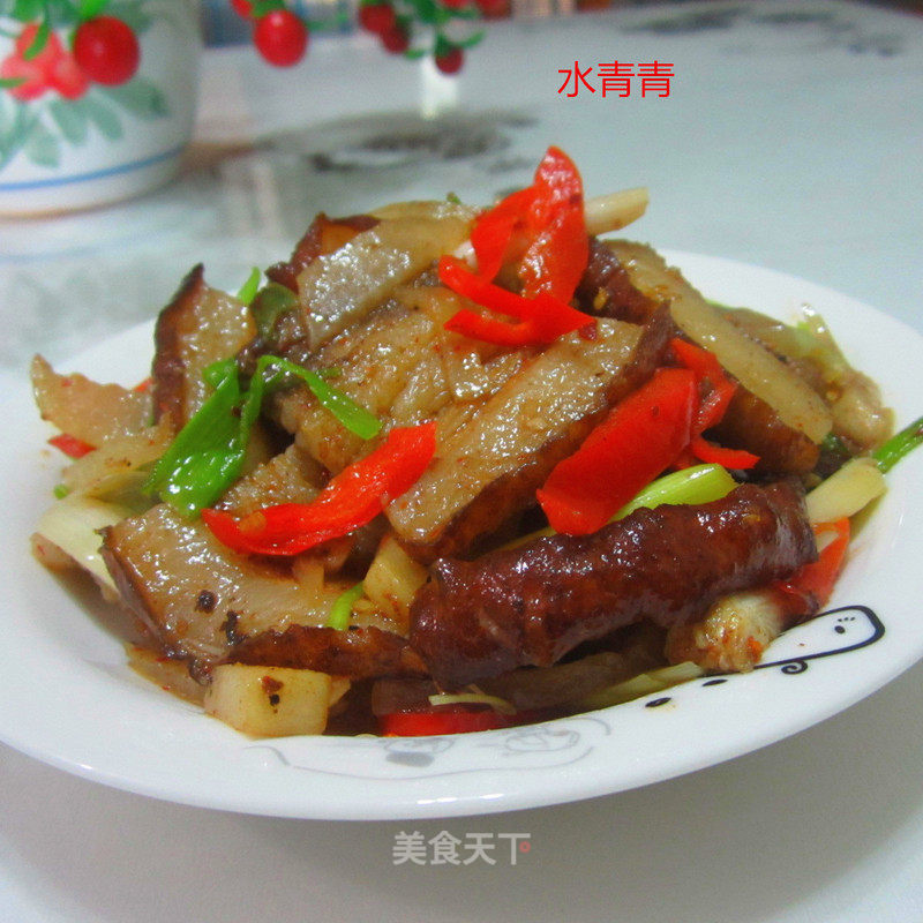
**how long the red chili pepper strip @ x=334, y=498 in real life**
42 mm.

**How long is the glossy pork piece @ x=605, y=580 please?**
70 mm.

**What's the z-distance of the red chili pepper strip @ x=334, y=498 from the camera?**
245 mm.

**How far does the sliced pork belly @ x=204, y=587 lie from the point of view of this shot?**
248 mm.

